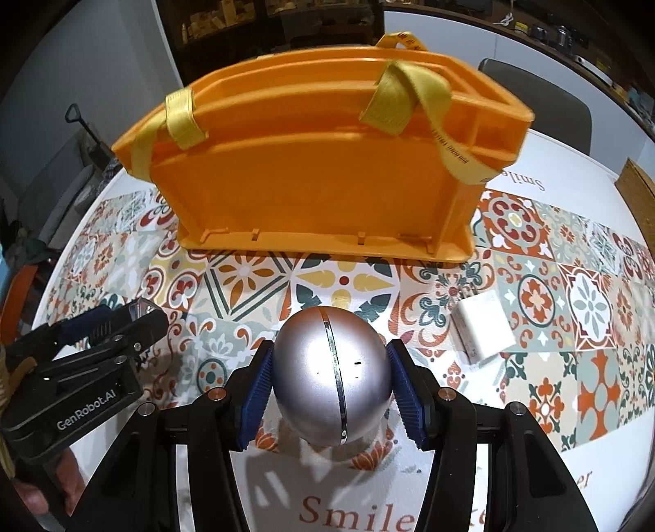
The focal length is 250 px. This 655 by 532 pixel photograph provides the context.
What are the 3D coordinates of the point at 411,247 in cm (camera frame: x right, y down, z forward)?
(6.5, -2.8, 19.7)

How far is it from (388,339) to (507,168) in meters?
0.313

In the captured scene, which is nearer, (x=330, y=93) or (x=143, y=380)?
(x=330, y=93)

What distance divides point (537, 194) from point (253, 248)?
0.367m

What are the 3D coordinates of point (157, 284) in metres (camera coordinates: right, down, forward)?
(-0.189, 0.003, 0.228)

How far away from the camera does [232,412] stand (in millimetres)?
67

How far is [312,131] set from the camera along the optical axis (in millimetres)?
119

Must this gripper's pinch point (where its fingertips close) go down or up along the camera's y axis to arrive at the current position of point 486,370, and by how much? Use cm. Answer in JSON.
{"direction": "down", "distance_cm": 3.1}

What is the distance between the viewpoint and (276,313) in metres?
0.199

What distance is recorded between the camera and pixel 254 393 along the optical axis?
3.04 inches

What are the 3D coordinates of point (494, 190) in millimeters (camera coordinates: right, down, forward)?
(202, -113, 251)

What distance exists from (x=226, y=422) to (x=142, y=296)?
0.238 m

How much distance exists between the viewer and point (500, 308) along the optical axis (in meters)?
0.157

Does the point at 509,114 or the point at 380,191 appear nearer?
the point at 509,114

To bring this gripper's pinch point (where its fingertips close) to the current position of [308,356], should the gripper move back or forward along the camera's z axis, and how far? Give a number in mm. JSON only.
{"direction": "back", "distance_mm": 36}

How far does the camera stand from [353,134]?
0.377 feet

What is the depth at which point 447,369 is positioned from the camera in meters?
0.163

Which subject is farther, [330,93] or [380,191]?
[380,191]

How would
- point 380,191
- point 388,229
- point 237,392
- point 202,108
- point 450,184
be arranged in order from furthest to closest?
point 388,229, point 380,191, point 450,184, point 202,108, point 237,392

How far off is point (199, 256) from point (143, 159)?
0.423 feet

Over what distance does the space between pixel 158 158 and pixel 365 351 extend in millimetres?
180

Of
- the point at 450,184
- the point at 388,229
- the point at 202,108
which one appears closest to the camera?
the point at 202,108

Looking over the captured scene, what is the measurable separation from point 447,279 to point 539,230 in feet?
0.516

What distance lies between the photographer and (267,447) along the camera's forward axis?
0.147 meters

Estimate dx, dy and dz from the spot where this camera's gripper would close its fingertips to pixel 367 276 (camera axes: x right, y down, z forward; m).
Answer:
(0.029, -0.041, 0.079)

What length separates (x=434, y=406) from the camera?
6.8cm

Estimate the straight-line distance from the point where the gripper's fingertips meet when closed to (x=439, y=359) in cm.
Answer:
8.9
